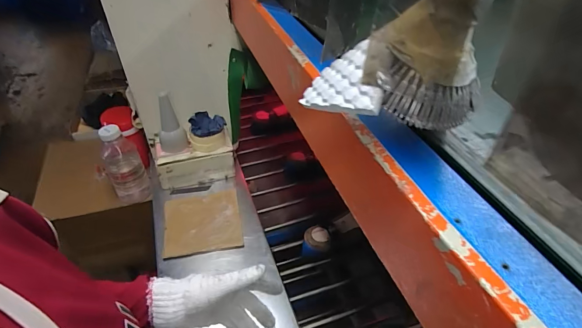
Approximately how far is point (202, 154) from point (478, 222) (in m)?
0.741

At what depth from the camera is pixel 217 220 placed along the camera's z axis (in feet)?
2.668

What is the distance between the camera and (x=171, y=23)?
73.9cm

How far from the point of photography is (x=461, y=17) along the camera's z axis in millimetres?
203

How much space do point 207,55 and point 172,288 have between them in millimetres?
586

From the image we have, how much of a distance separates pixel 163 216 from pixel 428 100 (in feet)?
2.389

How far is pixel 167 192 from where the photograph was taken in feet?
2.932

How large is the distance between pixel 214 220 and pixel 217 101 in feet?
0.983

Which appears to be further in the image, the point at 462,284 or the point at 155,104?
the point at 155,104

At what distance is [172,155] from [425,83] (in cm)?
75.3

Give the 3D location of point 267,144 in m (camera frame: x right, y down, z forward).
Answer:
(-0.078, -0.063, 1.138)

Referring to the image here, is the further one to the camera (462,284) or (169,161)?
(169,161)

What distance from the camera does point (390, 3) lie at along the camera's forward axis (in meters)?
0.217

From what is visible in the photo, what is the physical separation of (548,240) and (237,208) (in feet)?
2.311

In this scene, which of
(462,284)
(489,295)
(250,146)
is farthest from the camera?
(250,146)

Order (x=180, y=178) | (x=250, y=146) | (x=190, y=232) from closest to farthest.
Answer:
(x=190, y=232), (x=180, y=178), (x=250, y=146)

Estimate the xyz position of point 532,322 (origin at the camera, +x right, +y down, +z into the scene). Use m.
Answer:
(0.121, 0.080, 0.172)

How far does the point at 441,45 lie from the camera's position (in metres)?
0.214

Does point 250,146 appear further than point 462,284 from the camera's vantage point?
Yes

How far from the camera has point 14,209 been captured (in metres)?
0.257

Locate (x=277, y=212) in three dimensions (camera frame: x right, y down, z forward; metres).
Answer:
(-0.042, 0.147, 1.042)

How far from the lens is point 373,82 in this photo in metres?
0.228

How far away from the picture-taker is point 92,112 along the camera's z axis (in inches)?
48.64
